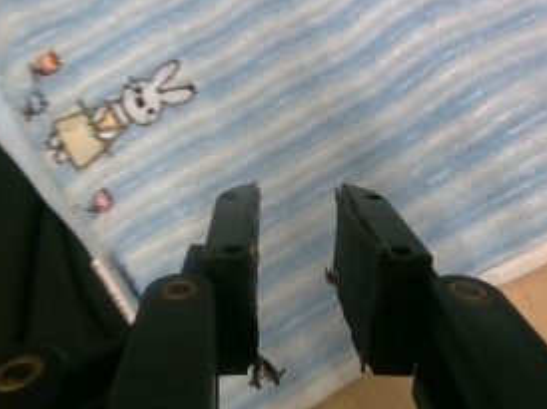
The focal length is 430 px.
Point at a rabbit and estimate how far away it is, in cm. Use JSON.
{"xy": [88, 128], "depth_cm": 17.2}
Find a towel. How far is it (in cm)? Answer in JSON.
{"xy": [462, 88], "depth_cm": 17.6}
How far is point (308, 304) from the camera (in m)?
0.162
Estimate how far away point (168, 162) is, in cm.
17.0
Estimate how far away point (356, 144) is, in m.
0.172
